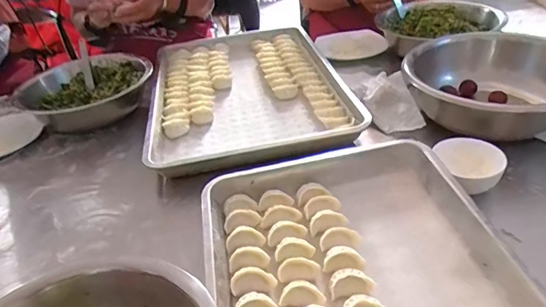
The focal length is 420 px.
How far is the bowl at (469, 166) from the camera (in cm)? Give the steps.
Edge pixels: (446, 138), (488, 190)
True size ~ 9.6 cm
Size in the image = sqrt((488 - 446)**2 + (190 - 138)**2) = 67 px
Distance = focal length * true size / size in the image = 420 * 9.6 / 67 = 60.2 cm
